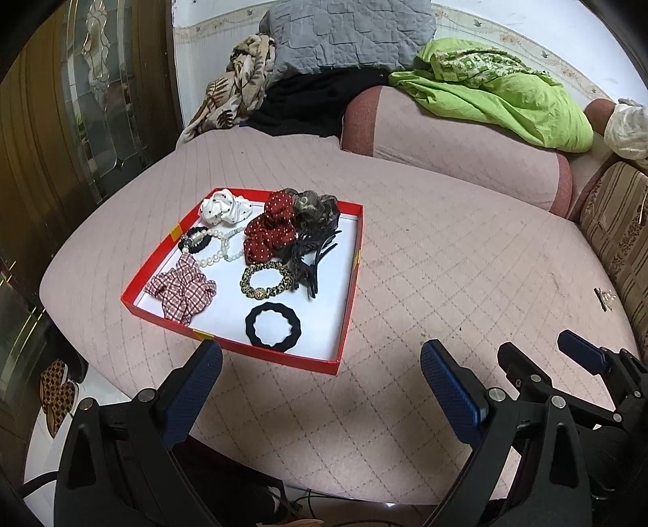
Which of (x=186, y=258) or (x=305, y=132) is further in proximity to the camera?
(x=305, y=132)

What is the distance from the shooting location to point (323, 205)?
310 millimetres

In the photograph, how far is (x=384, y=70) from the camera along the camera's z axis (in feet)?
1.954

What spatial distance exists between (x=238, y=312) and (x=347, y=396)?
0.472 ft

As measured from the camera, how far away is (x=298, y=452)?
17.5cm

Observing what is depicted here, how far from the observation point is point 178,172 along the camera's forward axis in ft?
1.791

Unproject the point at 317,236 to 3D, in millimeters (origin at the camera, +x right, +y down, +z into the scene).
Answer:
(-6, -45, 326)

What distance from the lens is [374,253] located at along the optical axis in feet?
1.146

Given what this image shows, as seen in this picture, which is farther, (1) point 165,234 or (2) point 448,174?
(2) point 448,174

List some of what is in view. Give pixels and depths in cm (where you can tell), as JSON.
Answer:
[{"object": "dark sheer scrunchie", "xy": [316, 204], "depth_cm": 30.7}, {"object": "pink quilted mattress", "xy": [425, 283], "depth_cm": 31.3}, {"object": "black beaded hair tie", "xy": [193, 239]}]

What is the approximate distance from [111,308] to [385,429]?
1.211 ft

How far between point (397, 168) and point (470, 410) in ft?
2.049

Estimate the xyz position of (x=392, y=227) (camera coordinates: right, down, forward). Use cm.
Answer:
(11.5, -7.1, 39.5)

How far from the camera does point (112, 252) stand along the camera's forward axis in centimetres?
32.7

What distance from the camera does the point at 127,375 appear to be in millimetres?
201

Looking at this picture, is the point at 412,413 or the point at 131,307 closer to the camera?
the point at 412,413

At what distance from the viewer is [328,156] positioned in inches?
23.96

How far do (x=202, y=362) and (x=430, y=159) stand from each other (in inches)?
28.46
